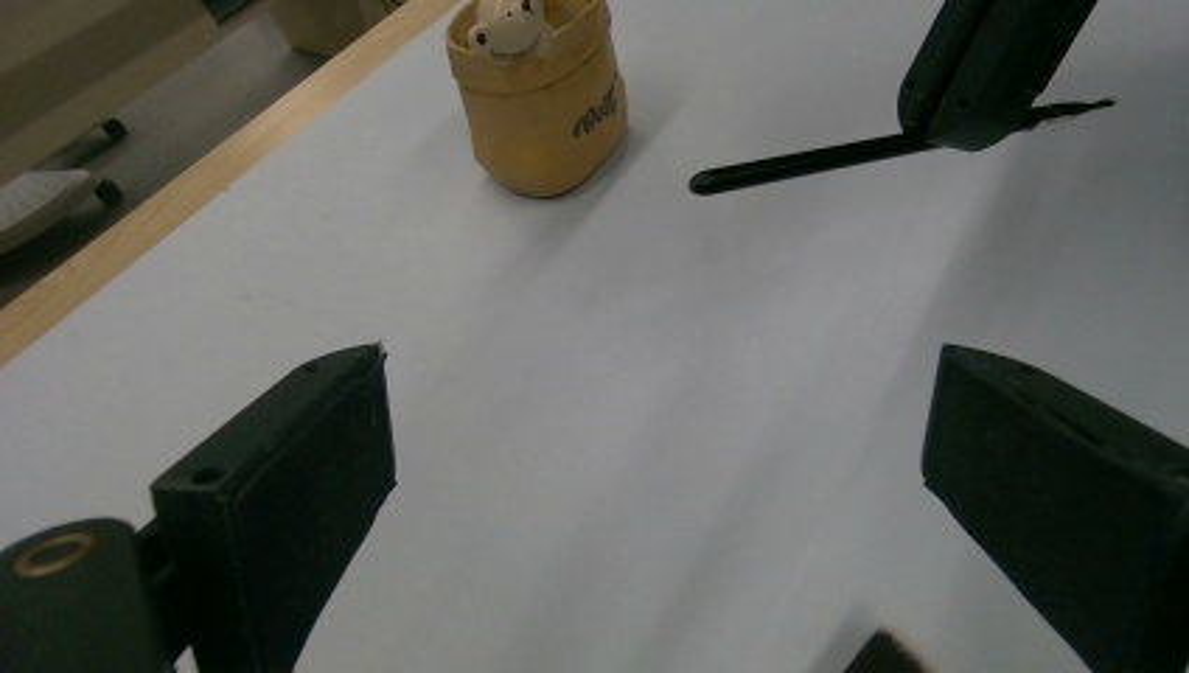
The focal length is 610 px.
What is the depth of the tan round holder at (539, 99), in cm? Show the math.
Real size ≈ 7.7 cm
Edges: (464, 109), (621, 77)
Size in pixels = √((621 - 464)² + (109 - 77)²) = 160 px
Depth = focal length × real size / size in pixels = 610 × 7.7 / 160 = 29.4 cm
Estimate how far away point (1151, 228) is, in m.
0.232
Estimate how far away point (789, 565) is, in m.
0.190
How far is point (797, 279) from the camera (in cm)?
25.3
